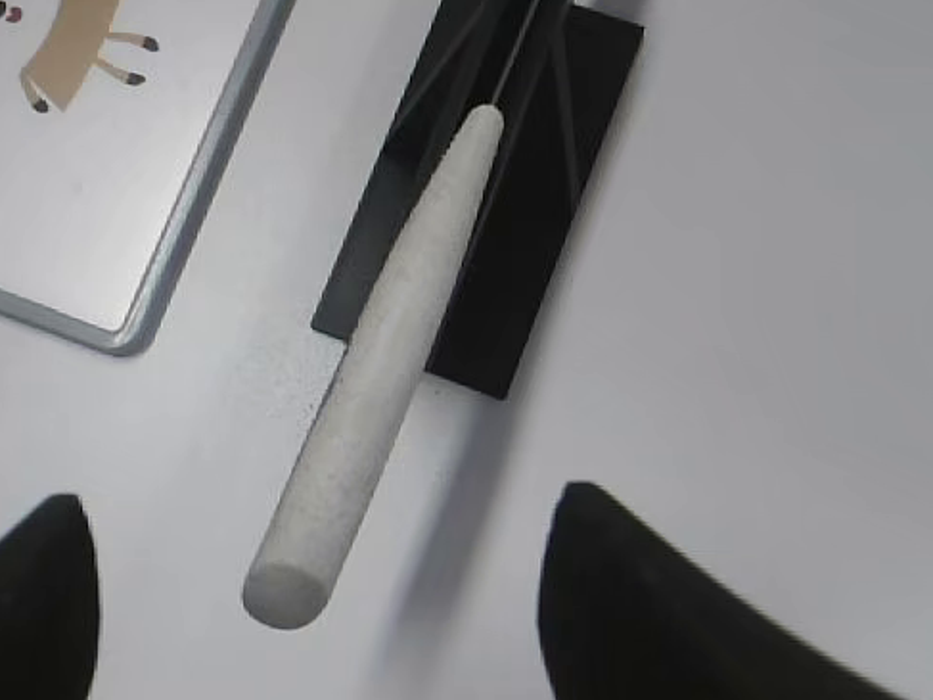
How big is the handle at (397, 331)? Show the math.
True size ≈ 13.3 cm
Edges: (271, 626), (494, 108)
Size in the image = √((494 - 271)² + (626 - 108)²) = 564 px
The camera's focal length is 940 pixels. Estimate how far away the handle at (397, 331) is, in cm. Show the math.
Depth = focal length · true size / size in the image = 940 · 13.3 / 564 = 22.2 cm
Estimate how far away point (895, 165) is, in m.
0.35
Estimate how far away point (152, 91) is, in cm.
37.4
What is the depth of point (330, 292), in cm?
35.9
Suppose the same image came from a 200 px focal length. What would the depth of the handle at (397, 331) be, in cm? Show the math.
Depth = focal length · true size / size in the image = 200 · 13.3 / 564 = 4.7 cm
